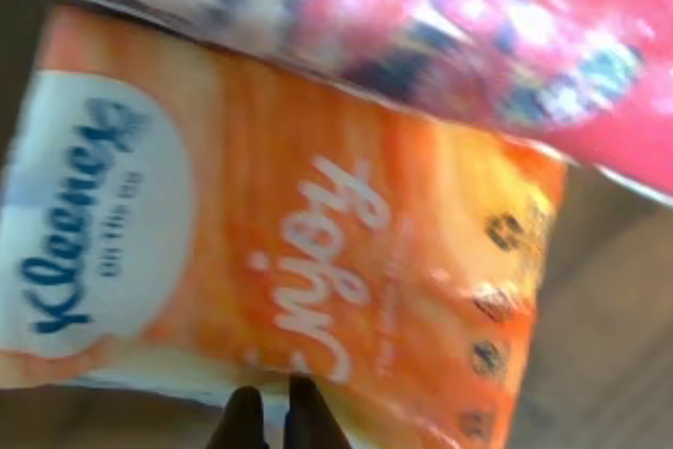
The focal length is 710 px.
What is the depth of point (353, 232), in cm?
9.2
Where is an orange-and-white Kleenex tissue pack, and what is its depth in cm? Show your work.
Location: (260, 227)
Edges: (0, 192), (534, 306)
Size in pixels = sqrt((534 - 0)**2 + (306 - 192)**2) = 546 px
Actual size ~ 7.2 cm
Distance = focal length * actual size / size in pixels = 710 * 7.2 / 546 = 9.4 cm
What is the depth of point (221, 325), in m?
0.093
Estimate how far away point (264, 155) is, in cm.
9.2
